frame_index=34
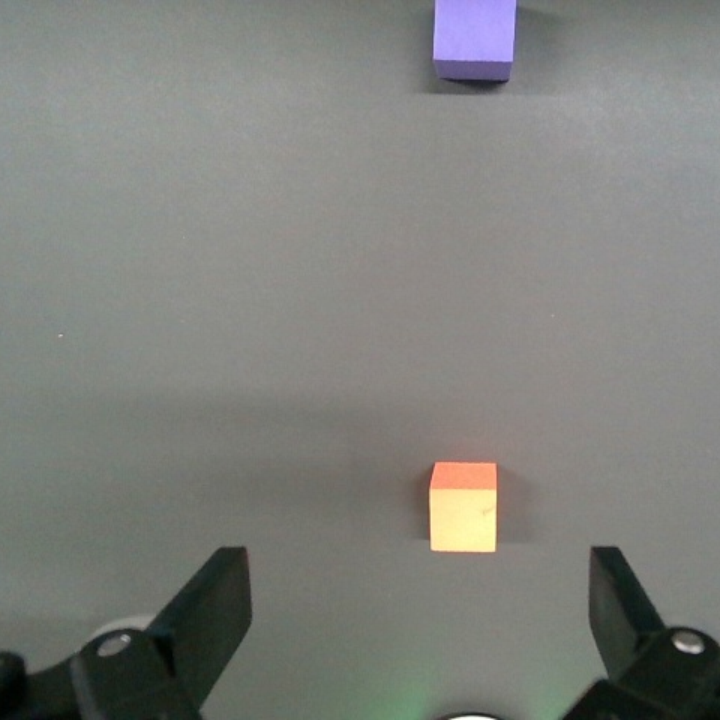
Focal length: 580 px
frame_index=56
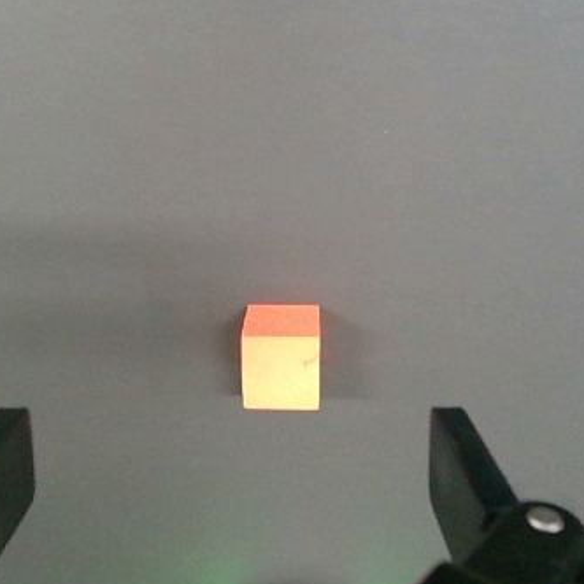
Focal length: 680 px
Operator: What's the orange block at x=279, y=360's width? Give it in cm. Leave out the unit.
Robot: 6.1
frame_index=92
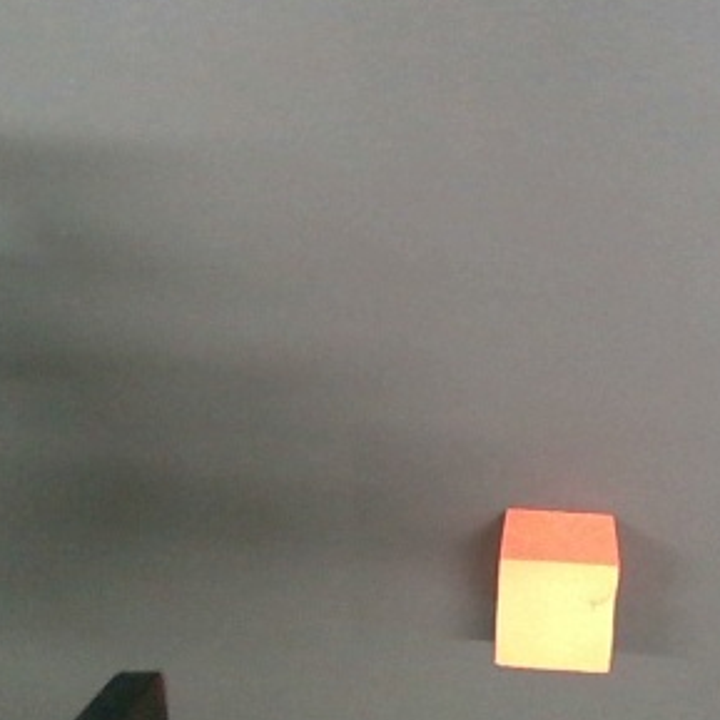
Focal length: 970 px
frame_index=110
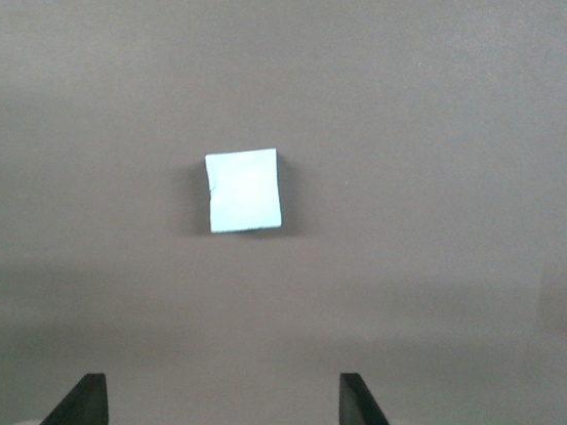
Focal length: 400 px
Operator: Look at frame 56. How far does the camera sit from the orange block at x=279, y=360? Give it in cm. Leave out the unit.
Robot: 52.5
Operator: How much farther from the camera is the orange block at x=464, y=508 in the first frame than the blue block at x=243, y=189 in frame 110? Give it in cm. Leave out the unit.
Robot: 18.7
